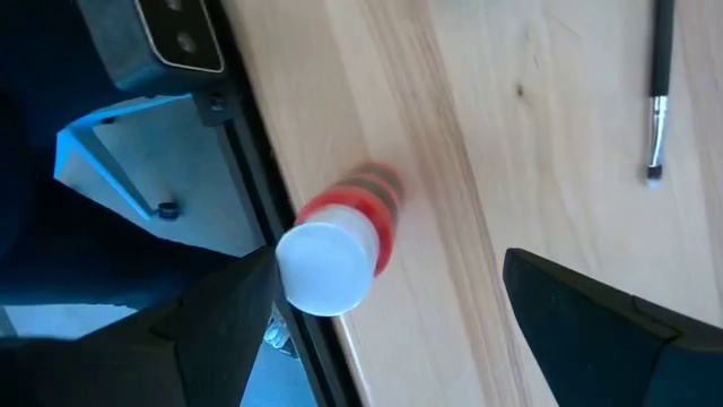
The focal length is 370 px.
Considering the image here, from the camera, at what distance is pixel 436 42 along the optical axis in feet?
0.560

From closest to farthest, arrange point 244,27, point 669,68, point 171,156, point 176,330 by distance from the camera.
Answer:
point 176,330, point 669,68, point 244,27, point 171,156

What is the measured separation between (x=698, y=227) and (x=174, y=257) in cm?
84.4

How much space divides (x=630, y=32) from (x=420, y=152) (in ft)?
0.333

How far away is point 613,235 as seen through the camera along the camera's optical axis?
17.4 centimetres

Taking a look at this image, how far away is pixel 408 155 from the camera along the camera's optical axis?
0.185m

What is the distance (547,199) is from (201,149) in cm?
110.1

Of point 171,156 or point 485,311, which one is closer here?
point 485,311

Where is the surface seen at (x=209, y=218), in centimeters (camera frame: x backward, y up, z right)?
(-115.5, -5.6, -47.3)

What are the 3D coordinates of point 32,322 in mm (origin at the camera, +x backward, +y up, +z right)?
(-1389, -465, -1248)

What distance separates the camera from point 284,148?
19.8 cm

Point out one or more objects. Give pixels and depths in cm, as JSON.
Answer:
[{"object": "red bottle", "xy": [340, 243], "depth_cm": 9.5}]

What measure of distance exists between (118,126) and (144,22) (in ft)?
4.048

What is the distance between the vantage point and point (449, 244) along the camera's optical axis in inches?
7.52

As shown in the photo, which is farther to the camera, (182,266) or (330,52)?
(182,266)

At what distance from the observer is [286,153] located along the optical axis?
0.198 meters

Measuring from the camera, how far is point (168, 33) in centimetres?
14.9

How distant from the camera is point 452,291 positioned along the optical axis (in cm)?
19.6
